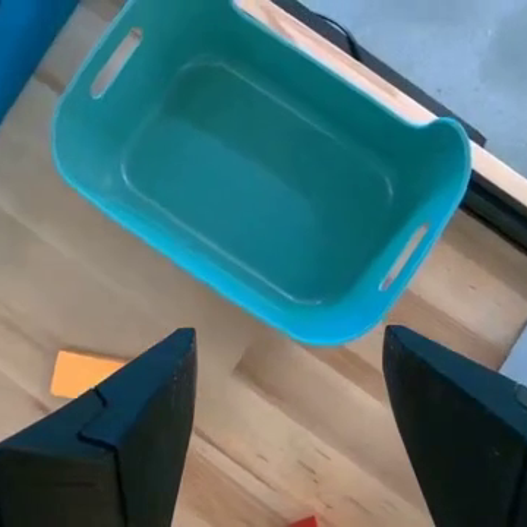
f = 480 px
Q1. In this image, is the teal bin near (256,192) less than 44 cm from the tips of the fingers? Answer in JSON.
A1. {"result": true}

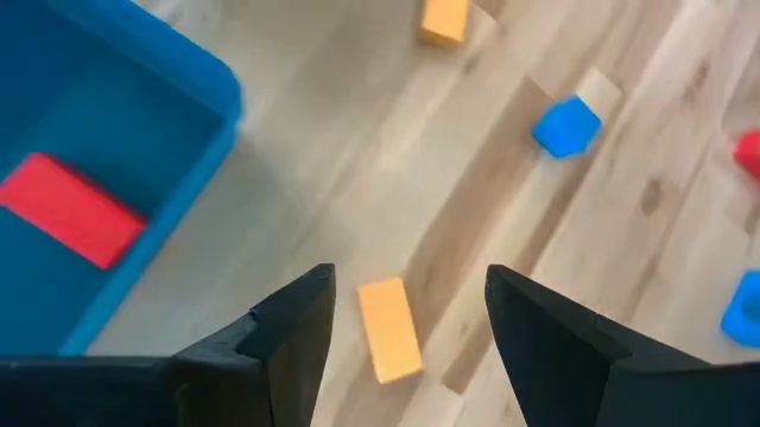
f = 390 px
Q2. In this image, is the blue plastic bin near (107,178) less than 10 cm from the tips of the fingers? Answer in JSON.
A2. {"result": false}

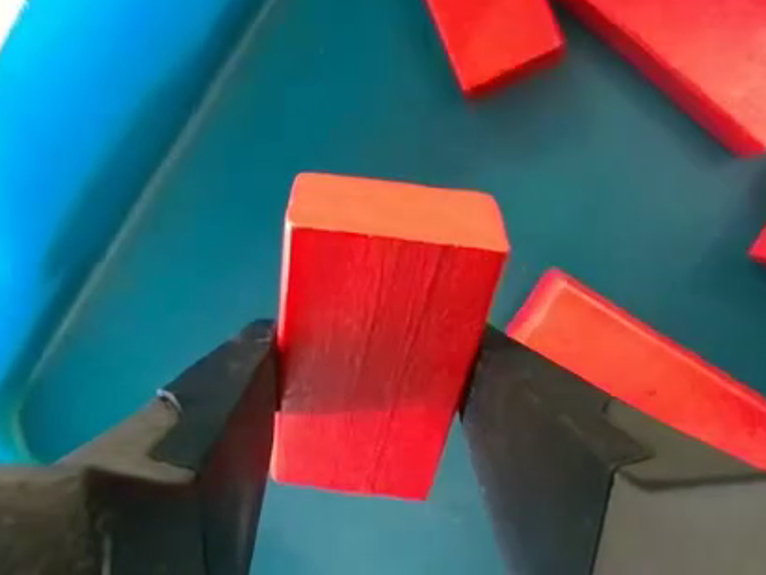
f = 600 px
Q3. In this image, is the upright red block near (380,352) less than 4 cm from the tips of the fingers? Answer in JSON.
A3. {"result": true}

